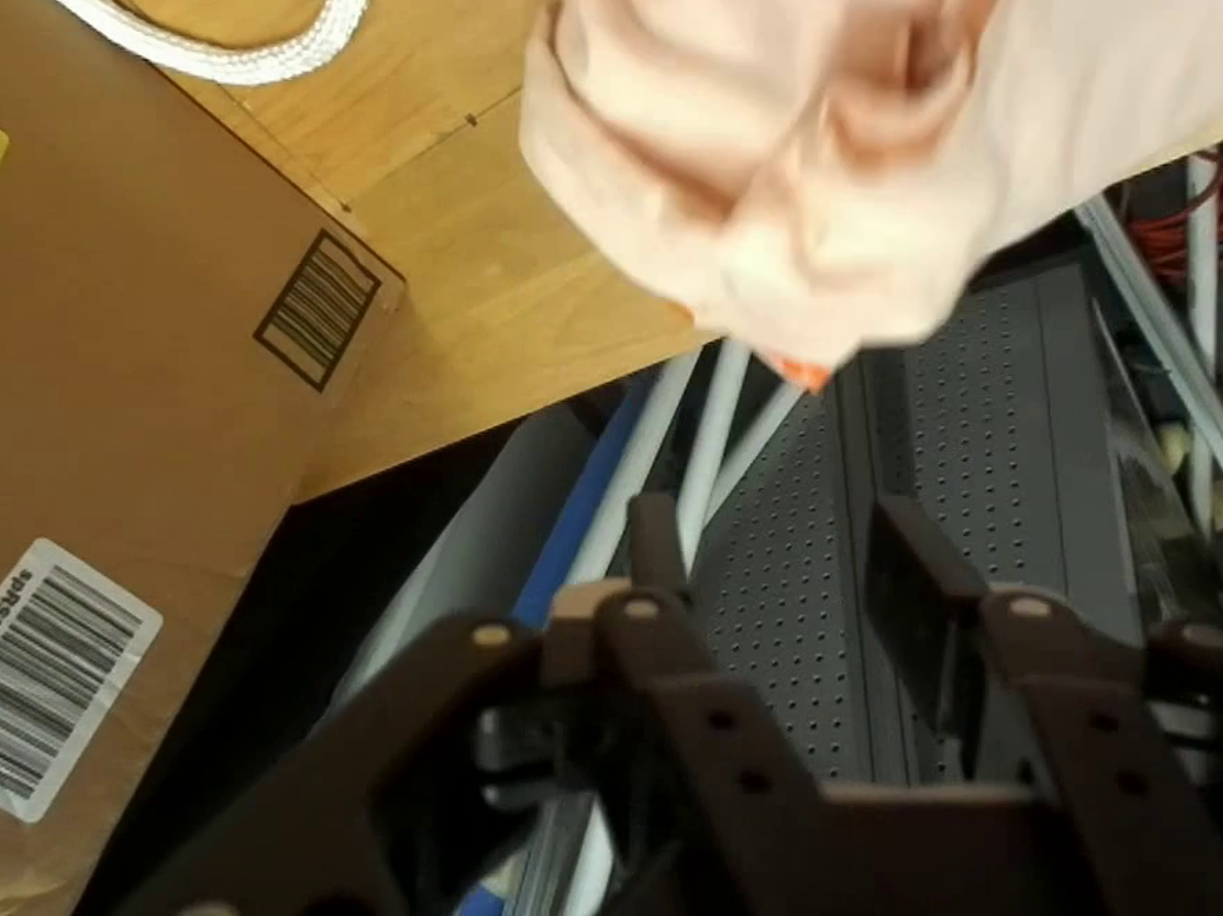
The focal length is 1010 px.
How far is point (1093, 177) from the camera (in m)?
0.380
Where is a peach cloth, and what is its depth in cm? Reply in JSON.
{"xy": [836, 96], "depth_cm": 32.9}
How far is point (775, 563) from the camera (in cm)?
109.7
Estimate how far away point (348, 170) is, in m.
0.461
